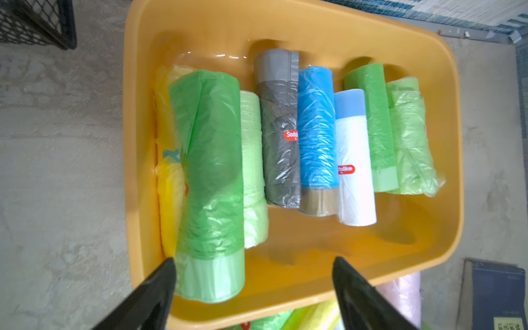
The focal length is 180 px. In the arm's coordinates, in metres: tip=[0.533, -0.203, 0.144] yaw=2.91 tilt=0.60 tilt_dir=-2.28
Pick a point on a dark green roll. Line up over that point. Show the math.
Dark green roll: at (211, 177)
Where the gripper would land: (238, 238)
Gap right in the picture ≈ -0.020 m
Gap up in the picture ≈ 0.042 m
Picture right, in the arm's axes = (cos(yaw), sin(yaw)) = (cos(2.91), sin(2.91)) = (-0.973, 0.230)
Picture up, in the arm's axes = (-sin(yaw), cos(yaw)) = (-0.230, -0.973)
Move = gap right × picture right + gap up × picture up = -0.020 × (-0.973, 0.230) + 0.042 × (-0.230, -0.973) = (0.010, -0.045) m
New position = tip + move = (0.533, -0.203) + (0.010, -0.045) = (0.543, -0.248) m
Distance to move = √(0.010² + (-0.045)²) = 0.046 m
Lined up already (within 0.02 m)? 0.046 ≥ 0.02, so no
